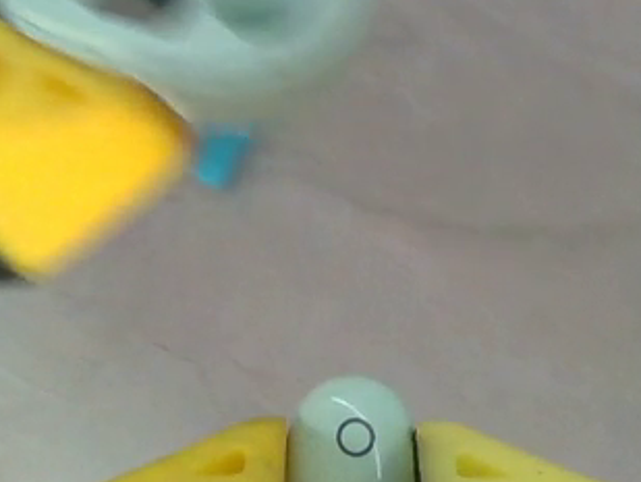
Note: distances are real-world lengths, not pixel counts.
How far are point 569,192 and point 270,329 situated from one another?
165 millimetres

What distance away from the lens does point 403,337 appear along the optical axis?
0.391m

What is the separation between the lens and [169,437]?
15.51 inches

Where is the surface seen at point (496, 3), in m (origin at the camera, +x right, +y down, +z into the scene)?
(0.111, -0.149, 0.496)

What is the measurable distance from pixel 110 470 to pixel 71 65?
31.4cm

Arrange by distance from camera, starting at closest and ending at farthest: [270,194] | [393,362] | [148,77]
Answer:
[148,77], [393,362], [270,194]

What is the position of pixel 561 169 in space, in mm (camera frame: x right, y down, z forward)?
(125, -37, 419)

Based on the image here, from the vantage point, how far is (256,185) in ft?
1.518

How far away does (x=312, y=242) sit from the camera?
1.420ft

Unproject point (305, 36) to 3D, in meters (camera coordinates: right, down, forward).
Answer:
(-0.002, -0.028, 0.108)

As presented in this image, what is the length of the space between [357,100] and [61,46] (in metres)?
0.374

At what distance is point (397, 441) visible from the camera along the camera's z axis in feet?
0.292

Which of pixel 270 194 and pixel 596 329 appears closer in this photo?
pixel 596 329

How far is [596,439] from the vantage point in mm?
345

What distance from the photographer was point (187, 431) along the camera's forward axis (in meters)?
0.394

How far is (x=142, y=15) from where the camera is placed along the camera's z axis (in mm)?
112

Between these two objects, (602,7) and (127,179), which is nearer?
(127,179)

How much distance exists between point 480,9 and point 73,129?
42.7 centimetres

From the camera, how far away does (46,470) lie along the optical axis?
0.401m

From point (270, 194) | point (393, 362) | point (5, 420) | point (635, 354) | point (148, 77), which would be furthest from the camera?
point (270, 194)

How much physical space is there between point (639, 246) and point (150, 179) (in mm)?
317

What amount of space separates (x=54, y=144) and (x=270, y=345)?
30.1 centimetres

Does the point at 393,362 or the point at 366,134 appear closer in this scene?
the point at 393,362
